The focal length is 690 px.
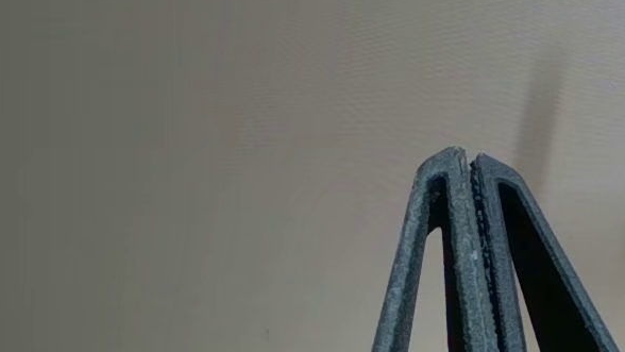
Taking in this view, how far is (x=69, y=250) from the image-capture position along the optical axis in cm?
63.8

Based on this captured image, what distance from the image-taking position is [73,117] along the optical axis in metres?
0.55

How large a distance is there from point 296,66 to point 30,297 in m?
0.35

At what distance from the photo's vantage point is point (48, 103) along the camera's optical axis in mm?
545

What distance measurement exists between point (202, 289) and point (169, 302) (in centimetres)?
3.7

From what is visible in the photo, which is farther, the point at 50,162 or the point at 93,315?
the point at 93,315

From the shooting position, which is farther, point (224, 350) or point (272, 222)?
point (224, 350)

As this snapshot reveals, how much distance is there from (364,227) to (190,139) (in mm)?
168

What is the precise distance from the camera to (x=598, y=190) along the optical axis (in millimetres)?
591

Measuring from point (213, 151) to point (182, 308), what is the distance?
194 millimetres

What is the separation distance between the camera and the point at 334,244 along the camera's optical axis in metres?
0.63

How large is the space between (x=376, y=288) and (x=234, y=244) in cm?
14.2

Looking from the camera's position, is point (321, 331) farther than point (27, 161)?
Yes

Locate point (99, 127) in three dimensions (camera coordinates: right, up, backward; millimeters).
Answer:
(-160, 36, -556)

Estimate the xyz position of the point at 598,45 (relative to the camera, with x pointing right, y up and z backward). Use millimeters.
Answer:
(217, 99, -502)

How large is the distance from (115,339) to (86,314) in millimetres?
45

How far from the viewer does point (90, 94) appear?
1.766 ft

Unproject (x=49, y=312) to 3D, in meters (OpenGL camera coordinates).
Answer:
(-0.247, -0.131, -0.688)

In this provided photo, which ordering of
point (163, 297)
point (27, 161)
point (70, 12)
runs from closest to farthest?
point (70, 12) < point (27, 161) < point (163, 297)

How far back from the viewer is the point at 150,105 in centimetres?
54.4

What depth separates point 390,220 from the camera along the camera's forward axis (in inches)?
23.99

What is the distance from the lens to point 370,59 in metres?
0.52

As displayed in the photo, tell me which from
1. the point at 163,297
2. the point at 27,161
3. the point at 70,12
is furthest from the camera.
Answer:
the point at 163,297
